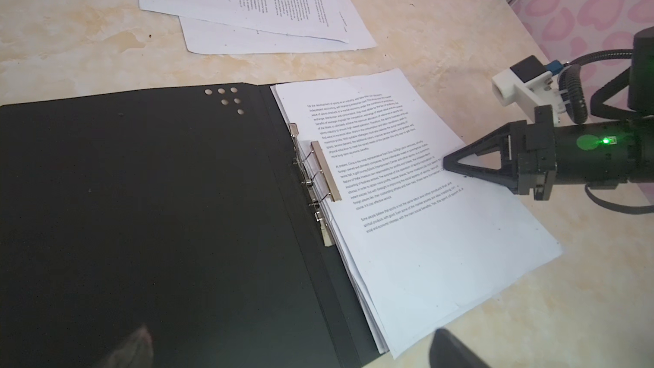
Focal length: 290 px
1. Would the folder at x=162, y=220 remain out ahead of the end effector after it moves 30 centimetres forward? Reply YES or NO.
NO.
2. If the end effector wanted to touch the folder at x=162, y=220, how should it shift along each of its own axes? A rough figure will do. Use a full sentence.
In the gripper's frame, the offset from the fingertips to the folder at x=162, y=220 is 11 centimetres left, 6 centimetres down and 16 centimetres forward.
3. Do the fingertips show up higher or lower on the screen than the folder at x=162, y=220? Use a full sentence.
In the photo, the fingertips appear lower than the folder at x=162, y=220.
